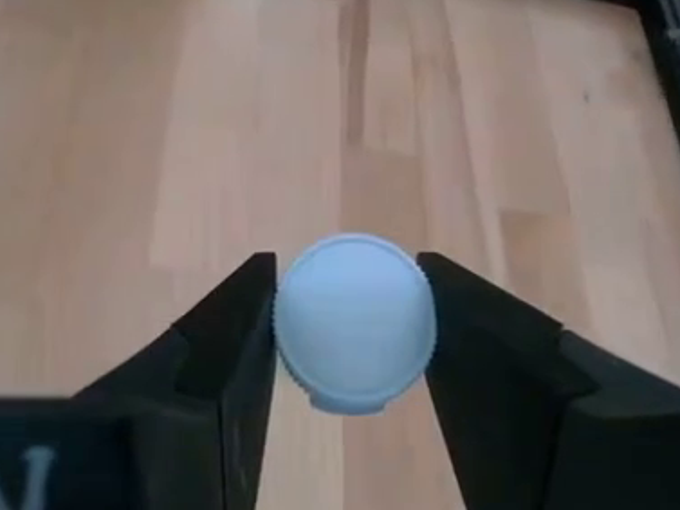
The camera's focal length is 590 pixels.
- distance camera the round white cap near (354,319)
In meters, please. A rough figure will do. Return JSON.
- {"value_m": 0.09}
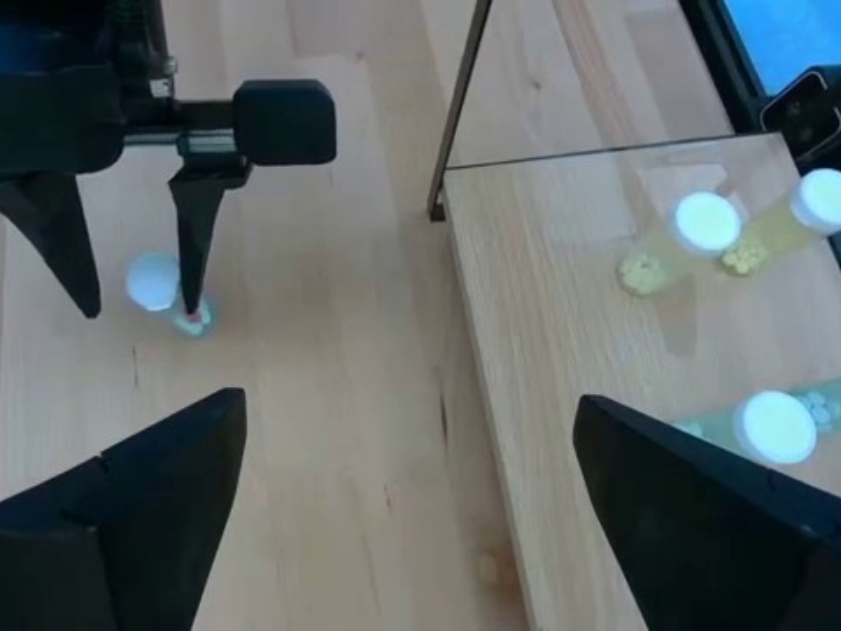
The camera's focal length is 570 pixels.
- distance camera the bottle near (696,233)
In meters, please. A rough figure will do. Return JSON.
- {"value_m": 0.23}
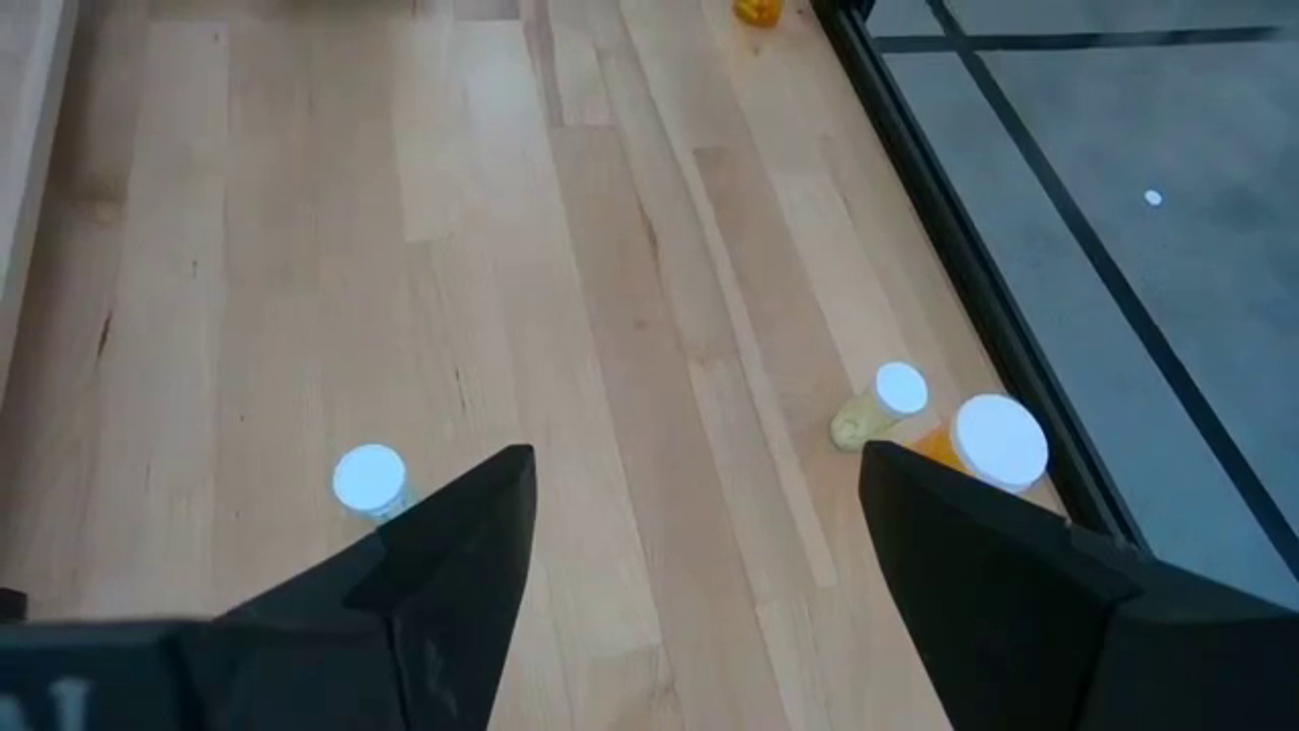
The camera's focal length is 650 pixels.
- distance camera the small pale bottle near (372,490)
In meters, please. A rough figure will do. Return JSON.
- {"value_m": 0.25}
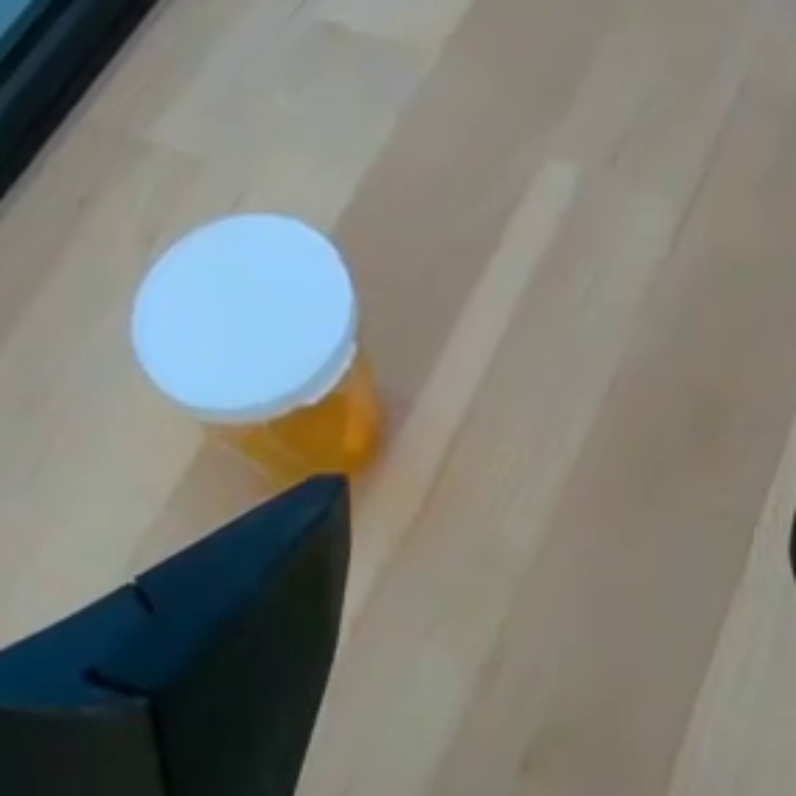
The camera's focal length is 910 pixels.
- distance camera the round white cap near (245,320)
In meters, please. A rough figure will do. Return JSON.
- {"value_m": 0.18}
